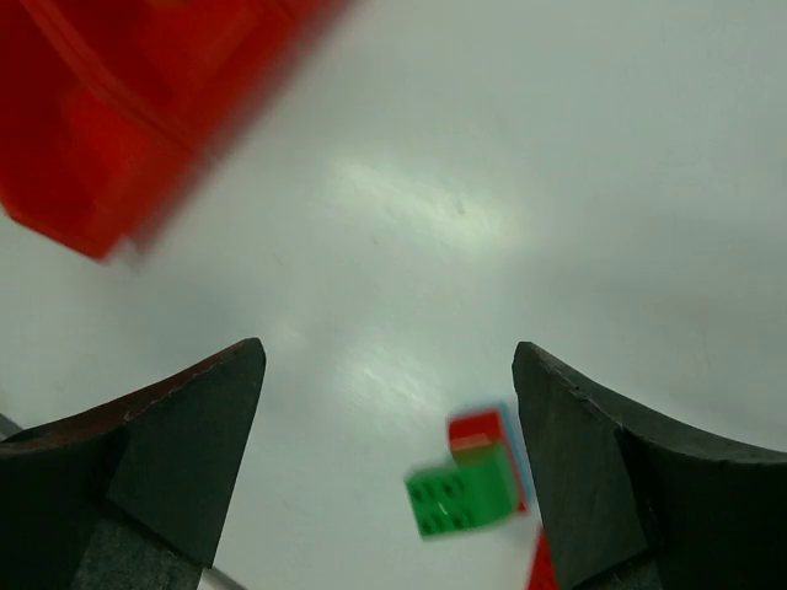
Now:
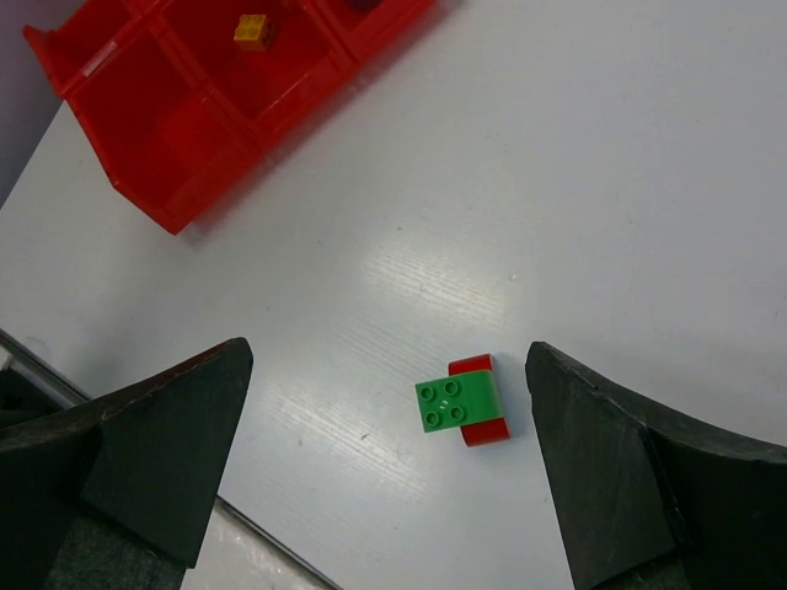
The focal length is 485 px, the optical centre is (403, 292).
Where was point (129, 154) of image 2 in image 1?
[30, 162]
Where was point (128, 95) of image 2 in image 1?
[14, 80]
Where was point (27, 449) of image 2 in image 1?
on the gripper
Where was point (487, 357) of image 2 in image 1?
[494, 414]
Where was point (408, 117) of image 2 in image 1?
[372, 84]
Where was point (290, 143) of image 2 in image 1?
[228, 128]
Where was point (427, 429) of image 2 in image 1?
[425, 538]
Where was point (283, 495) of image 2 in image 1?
[273, 561]
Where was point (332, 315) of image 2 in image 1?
[303, 352]
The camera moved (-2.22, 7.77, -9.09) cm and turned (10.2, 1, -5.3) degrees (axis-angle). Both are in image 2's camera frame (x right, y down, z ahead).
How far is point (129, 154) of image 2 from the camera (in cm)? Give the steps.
In image 1: (30, 162)
Lens distortion: small
Without the rotation = (30, 162) rotated by (-10.2, -1, 5.3) degrees = (40, 217)
Disparity in x = 40 - 129 = -89 px
Pixels from centre = 40 - 403 = -363 px
Depth = (focal length × move right - pixels from centre × move ahead) / disparity = (485 × (-2.22) - (-363) × (-9.09)) / (-89) = (-1076.7 - 3299.67) / (-89) = -4376.37 / (-89) = 49.2 cm
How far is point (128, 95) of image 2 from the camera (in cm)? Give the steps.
In image 1: (14, 80)
Lens distortion: small
Without the rotation = (14, 80) rotated by (-10.2, -1, 5.3) degrees = (42, 141)
Disparity in x = 42 - 128 = -86 px
Pixels from centre = 42 - 403 = -361 px
Depth = (focal length × move right - pixels from centre × move ahead) / disparity = (485 × (-2.22) - (-361) × (-9.09)) / (-86) = (-1076.7 - 3281.49) / (-86) = -4358.19 / (-86) = 50.7 cm
